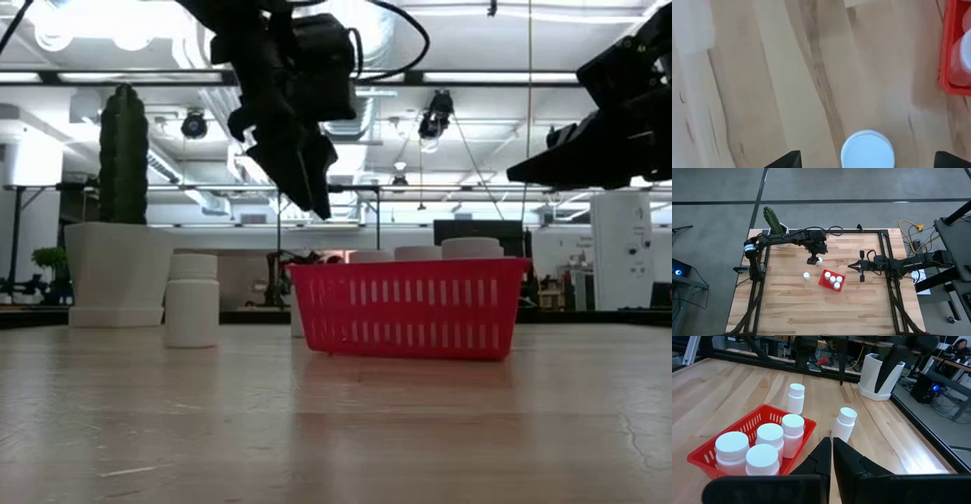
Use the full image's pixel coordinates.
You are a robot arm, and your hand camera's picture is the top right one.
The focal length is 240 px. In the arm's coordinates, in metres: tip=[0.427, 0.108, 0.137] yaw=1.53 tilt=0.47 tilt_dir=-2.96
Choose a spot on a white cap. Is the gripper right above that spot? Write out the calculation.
White cap: at (867, 160)
Where the gripper would land: (871, 156)
Offset right in the image ≈ -0.003 m
Offset up in the image ≈ -0.002 m
Image right, in the arm's axes = (cos(yaw), sin(yaw)) = (cos(1.53), sin(1.53)) = (0.041, 0.999)
Image up, in the arm's axes = (-sin(yaw), cos(yaw)) = (-0.999, 0.041)
Move = offset right · image right + offset up · image up = -0.003 · (0.041, 0.999) + (-0.002) · (-0.999, 0.041) = (0.002, -0.003) m
Target = tip + move = (0.427, 0.108) + (0.002, -0.003) = (0.429, 0.105) m
Length of the move = √(0.002² + (-0.003)²) = 0.004 m
Lined up (within 0.02 m)? 0.004 < 0.02, so yes
